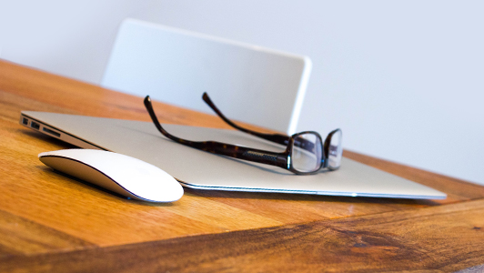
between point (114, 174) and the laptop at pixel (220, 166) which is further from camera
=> Farther: the laptop at pixel (220, 166)
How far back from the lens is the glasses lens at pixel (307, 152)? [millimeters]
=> Around 659mm.
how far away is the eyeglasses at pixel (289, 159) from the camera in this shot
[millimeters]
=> Somewhere near 611mm.
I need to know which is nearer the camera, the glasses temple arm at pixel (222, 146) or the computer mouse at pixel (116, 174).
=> The computer mouse.
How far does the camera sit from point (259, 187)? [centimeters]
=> The depth is 55.6cm.
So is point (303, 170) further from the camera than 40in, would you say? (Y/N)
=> N
